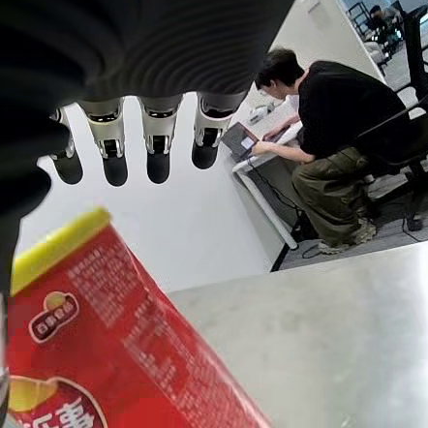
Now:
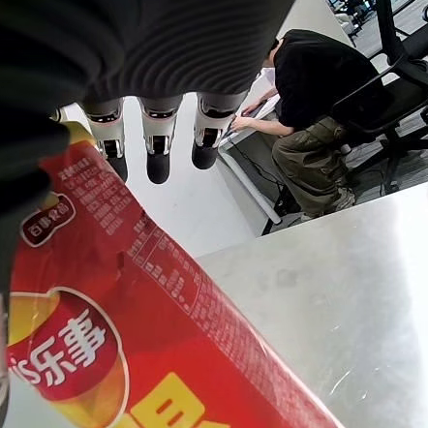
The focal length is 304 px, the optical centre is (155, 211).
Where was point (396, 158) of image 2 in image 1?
[421, 192]
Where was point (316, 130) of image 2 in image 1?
[338, 159]
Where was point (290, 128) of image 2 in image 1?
[312, 155]
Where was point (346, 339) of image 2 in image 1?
[344, 395]
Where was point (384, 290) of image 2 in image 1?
[387, 349]
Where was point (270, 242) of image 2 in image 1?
[280, 280]
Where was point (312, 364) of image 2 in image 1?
[309, 417]
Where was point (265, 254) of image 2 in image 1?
[273, 292]
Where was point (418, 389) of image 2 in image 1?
out of view
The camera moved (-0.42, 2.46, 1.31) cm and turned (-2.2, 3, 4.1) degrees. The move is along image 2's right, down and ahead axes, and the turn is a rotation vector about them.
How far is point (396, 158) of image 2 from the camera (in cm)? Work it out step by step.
In image 1: (421, 192)
Lens distortion: small
With the camera's turn undone = (421, 192) rotated by (2.2, -3, -4.1) degrees = (393, 164)
Shift in y = 164 - 158 = 6 px, too small to triangulate
Depth by eye ≈ 142.4 cm
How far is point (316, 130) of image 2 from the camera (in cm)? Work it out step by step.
In image 1: (338, 159)
Lens distortion: small
With the camera's turn undone = (338, 159) rotated by (2.2, -3, -4.1) degrees = (314, 136)
Shift in y = 136 - 130 = 6 px, too small to triangulate
Depth by eye ≈ 134.8 cm
